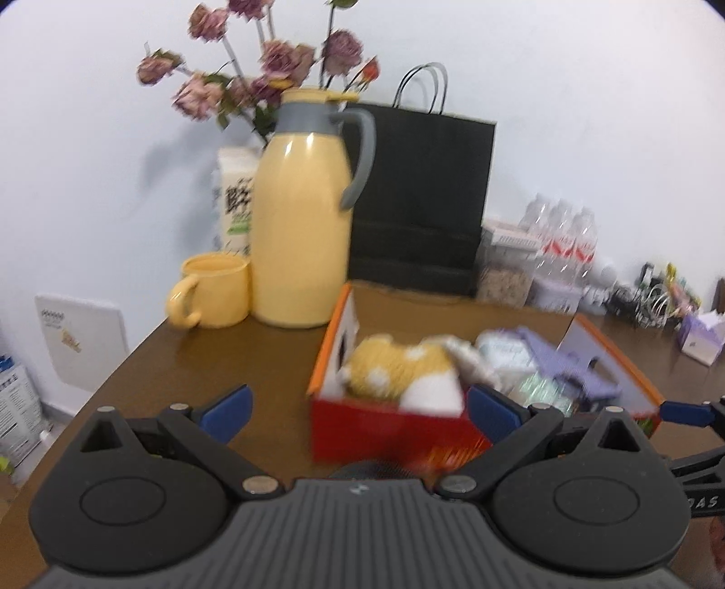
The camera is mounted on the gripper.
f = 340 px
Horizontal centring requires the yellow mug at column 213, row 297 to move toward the right.
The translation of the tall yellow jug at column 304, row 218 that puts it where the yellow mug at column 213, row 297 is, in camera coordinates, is 0.120 meters to the left, 0.096 meters down and 0.006 meters forward.
